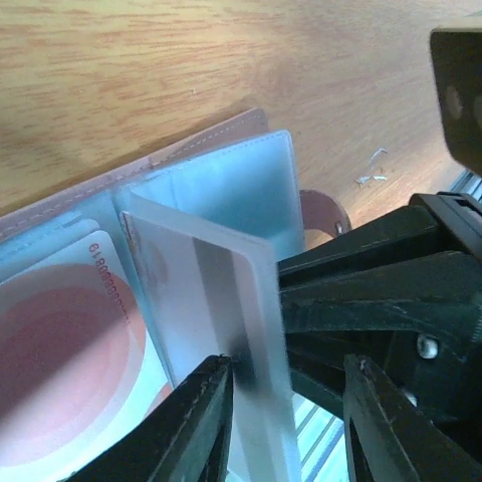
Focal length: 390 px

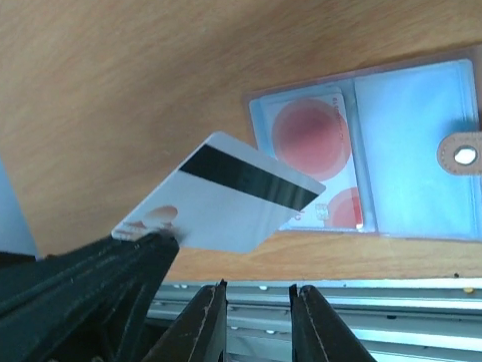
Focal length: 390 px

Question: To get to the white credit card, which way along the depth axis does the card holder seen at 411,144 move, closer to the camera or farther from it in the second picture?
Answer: Closer.

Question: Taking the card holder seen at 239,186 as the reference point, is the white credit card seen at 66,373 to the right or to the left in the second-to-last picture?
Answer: Left.

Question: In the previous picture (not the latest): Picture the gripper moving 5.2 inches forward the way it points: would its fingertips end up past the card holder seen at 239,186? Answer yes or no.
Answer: Yes.

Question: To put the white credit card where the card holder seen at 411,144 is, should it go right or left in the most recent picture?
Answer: Right.

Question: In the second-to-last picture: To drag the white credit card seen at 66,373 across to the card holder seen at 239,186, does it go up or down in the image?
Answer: Up.

